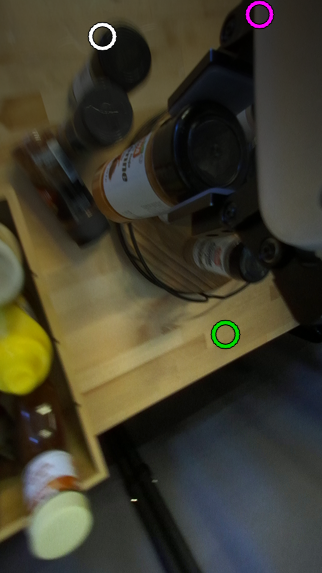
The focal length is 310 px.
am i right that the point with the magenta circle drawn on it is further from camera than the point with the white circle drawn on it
No
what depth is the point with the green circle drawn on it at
49.9 cm
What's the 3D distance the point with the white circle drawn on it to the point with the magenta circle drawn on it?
20.0 cm
